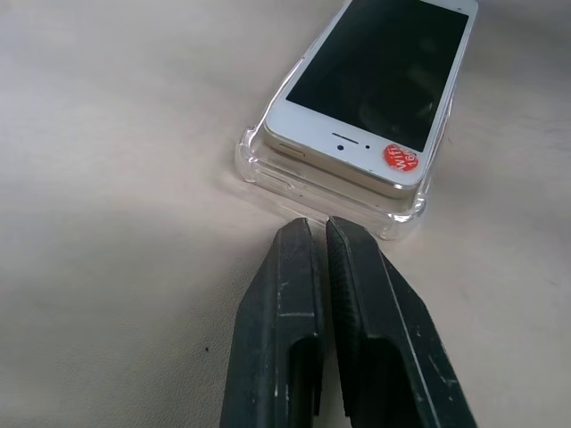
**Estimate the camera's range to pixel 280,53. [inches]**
5.5

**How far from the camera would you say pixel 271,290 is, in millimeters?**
67

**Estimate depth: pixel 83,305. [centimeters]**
8.6

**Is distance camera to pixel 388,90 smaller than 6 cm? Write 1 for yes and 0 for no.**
0

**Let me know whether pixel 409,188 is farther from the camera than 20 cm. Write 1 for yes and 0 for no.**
0

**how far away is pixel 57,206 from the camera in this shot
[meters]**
0.099

